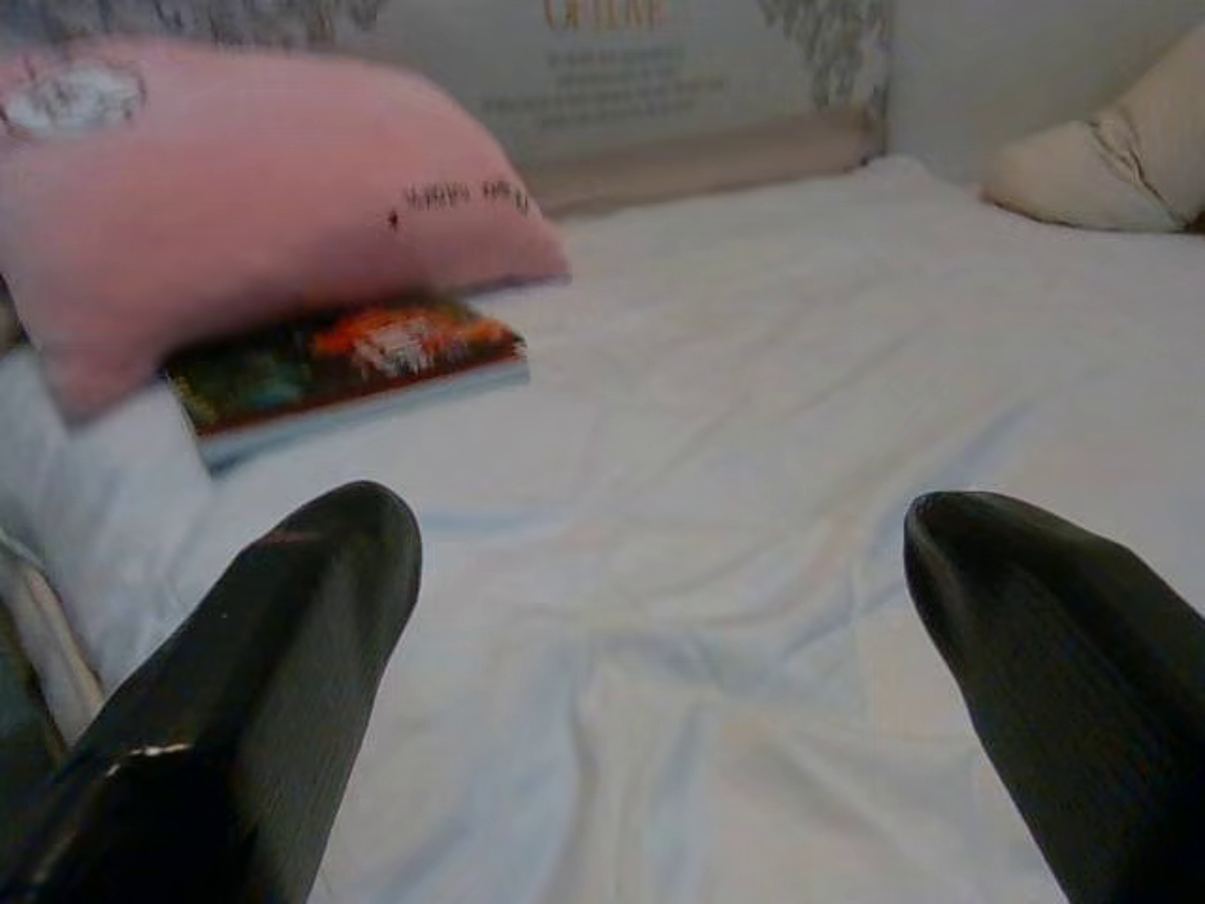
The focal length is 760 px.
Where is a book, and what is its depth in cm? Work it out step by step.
Position in the image: (341, 368)
Endpoints: (185, 413), (502, 322)
Size in the image = sqrt((502 - 185)^2 + (413 - 322)^2) = 330 px
Physical size ≈ 20.4 cm
Distance from the camera = focal length * physical size / size in the image = 760 * 20.4 / 330 = 47.0 cm
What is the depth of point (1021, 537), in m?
0.081
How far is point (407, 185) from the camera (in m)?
0.559
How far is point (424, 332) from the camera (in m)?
0.518
